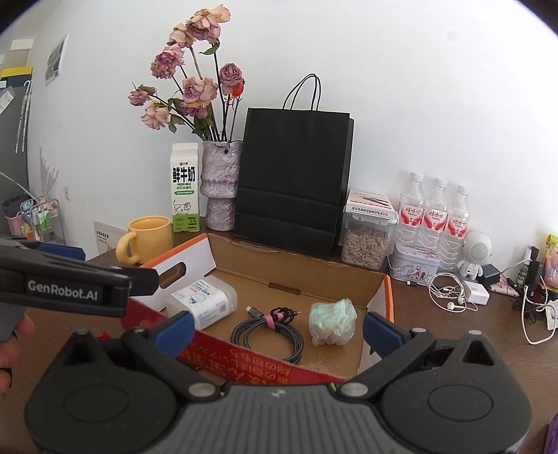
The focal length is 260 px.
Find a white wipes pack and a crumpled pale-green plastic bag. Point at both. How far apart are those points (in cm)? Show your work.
White wipes pack: pixel (201, 300), depth ≈ 32.2 cm
Crumpled pale-green plastic bag: pixel (333, 321), depth ≈ 30.1 cm
Gap across the image ≈ 16.8 cm
Depth gap = 32.2 - 30.1 = 2.1 cm
Straight-line distance = √(gap across the image² + depth gap²) = √(16.8² + 2.1²) = 16.9 cm
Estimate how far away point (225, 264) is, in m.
0.480
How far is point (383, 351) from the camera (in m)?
0.105
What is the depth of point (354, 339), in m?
0.341
